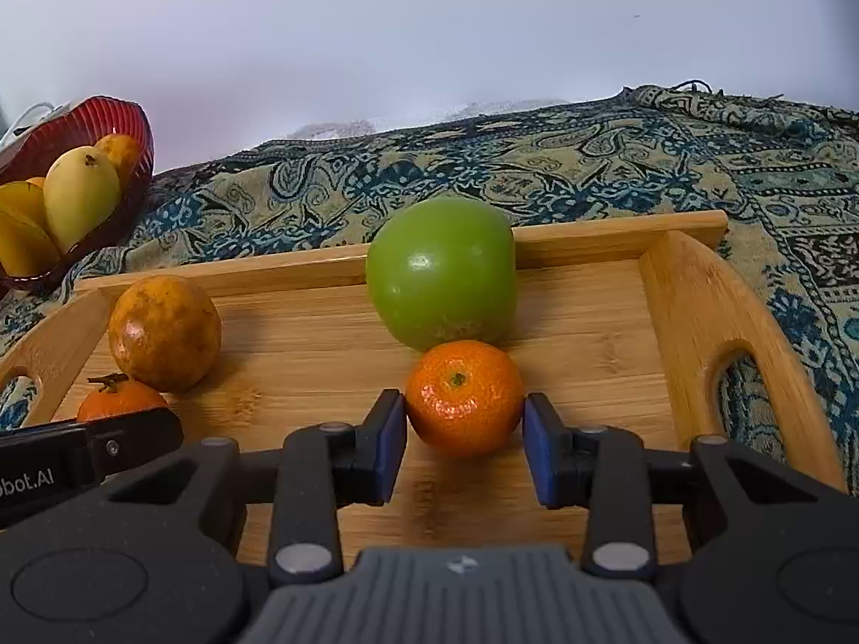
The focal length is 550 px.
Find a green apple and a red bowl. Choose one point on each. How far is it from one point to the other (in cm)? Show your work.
Green apple: at (440, 265), depth ≈ 18.4 cm
Red bowl: at (96, 117), depth ≈ 45.7 cm
Offset across the image ≈ 40.9 cm
Depth offset = 45.7 - 18.4 = 27.3 cm
Distance = √(offset across the image² + depth offset²) = √(40.9² + 27.3²) = 49.2 cm
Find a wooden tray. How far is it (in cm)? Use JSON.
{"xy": [631, 321], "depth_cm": 21.1}
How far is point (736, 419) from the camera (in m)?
0.170
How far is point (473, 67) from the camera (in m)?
0.523
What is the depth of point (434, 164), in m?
0.386
